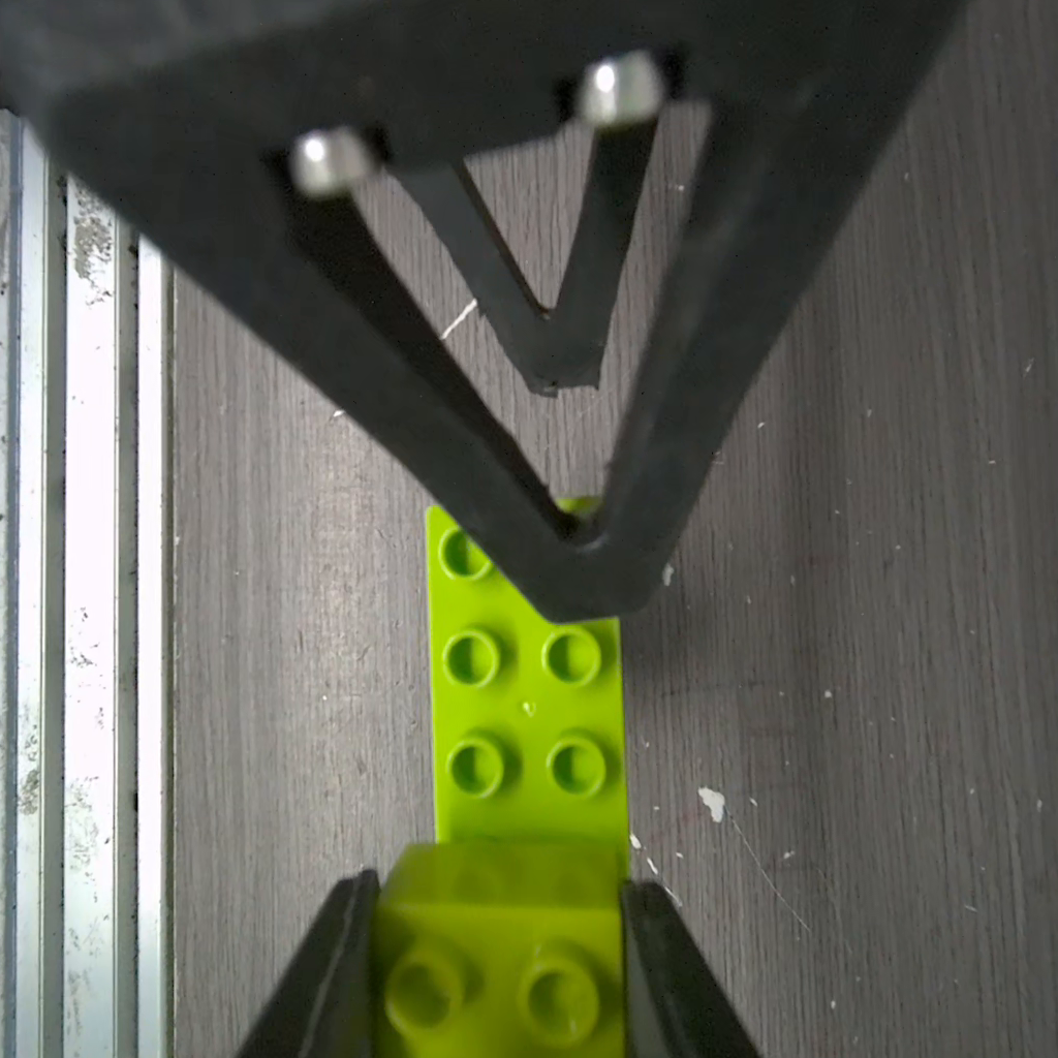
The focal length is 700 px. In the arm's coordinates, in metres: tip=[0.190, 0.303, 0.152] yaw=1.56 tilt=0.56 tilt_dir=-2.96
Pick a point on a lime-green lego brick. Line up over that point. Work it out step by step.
Lime-green lego brick: at (497, 945)
Going straight down, the gripper lands at: (519, 916)
Error right in the image: about -0.001 m
Error up in the image: about 0.001 m
Image right, in the arm's axes = (cos(yaw), sin(yaw)) = (cos(1.56), sin(1.56)) = (0.011, 1.000)
Image up, in the arm's axes = (-sin(yaw), cos(yaw)) = (-1.000, 0.011)
Move = error right * image right + error up * image up = -0.001 * (0.011, 1.000) + 0.001 * (-1.000, 0.011) = (-0.001, -0.001) m
Goal = tip + move = (0.190, 0.303) + (-0.001, -0.001) = (0.189, 0.302) m
Length of the move = sqrt((-0.001)^2 + (-0.001)^2) = 0.001 m
Lined up before moving (within 0.02 m)? 0.001 < 0.02, so yes
